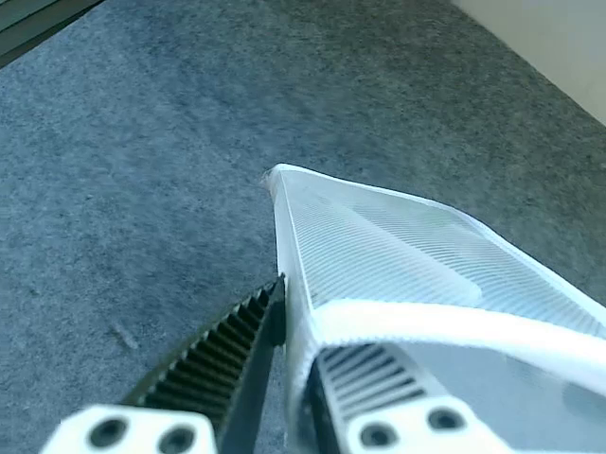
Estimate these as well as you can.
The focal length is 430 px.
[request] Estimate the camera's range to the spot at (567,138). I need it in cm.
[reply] around 42.2 centimetres
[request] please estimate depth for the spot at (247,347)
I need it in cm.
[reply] around 10.5 centimetres
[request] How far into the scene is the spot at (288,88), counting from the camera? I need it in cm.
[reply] around 41.8 centimetres
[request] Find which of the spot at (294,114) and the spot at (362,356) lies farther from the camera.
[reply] the spot at (294,114)
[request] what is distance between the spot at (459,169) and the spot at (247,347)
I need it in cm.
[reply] around 34.9 centimetres
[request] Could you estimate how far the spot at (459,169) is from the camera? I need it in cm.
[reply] around 40.3 centimetres
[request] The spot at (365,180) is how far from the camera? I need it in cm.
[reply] around 39.3 centimetres
